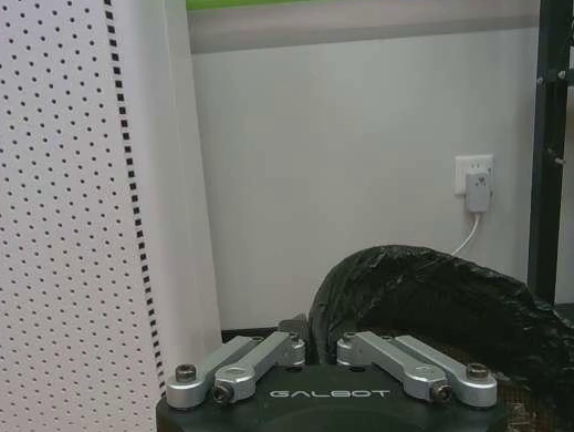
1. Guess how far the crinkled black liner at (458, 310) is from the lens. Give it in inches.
11.9 inches
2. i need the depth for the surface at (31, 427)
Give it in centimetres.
55.1 centimetres
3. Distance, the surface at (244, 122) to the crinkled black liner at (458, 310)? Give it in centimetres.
72.9 centimetres
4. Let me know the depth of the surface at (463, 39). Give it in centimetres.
91.0 centimetres
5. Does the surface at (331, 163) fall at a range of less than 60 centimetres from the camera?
no
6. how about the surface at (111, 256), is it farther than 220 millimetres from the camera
yes
